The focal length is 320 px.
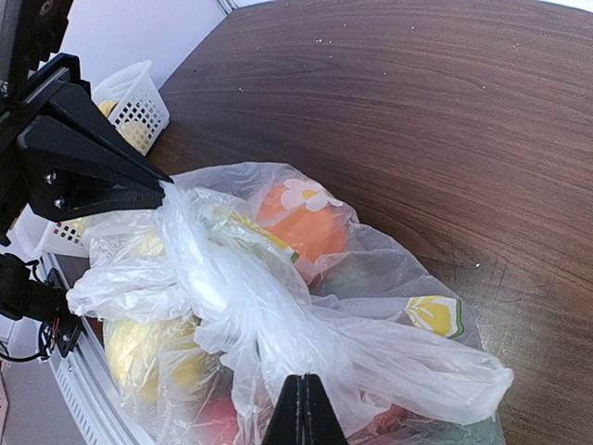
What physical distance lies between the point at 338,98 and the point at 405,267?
0.22 m

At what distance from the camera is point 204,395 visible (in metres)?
0.15

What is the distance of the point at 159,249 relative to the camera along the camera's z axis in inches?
6.21

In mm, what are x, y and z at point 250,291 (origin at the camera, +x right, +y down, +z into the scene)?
(-20, 28, 121)

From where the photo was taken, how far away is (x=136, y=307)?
0.481 ft

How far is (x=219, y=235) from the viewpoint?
13.9cm

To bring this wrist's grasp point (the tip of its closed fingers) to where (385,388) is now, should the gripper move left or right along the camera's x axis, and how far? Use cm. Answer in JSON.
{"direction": "right", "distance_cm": 3.1}

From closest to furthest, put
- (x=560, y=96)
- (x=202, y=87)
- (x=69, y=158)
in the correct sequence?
(x=69, y=158), (x=560, y=96), (x=202, y=87)

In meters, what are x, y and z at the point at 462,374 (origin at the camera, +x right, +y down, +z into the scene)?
(0.065, 0.062, 0.105)

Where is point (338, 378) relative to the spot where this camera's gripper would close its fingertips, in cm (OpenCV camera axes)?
(1.2, 0.2, 1.1)

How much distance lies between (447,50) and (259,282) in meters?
0.35

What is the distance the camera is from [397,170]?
27.2 cm

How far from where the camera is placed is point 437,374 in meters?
0.11

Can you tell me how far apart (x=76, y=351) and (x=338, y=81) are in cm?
51.7

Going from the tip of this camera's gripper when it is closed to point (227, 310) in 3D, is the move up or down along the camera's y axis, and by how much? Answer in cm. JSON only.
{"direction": "up", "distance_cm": 1.9}

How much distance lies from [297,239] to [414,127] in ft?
0.59

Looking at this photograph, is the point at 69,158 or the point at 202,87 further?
the point at 202,87

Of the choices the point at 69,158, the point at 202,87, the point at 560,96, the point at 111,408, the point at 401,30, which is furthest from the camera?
the point at 202,87

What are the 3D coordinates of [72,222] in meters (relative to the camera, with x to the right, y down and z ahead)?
(-0.320, 0.003, 0.361)

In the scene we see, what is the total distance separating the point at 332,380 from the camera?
0.10 metres

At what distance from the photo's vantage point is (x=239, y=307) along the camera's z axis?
0.388 feet

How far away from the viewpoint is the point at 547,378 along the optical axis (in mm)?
150

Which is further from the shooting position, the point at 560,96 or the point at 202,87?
the point at 202,87

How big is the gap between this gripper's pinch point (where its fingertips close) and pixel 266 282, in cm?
4.7

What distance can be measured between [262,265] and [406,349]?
2.75 inches

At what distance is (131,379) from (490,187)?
295 mm

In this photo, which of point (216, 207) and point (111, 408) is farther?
point (111, 408)
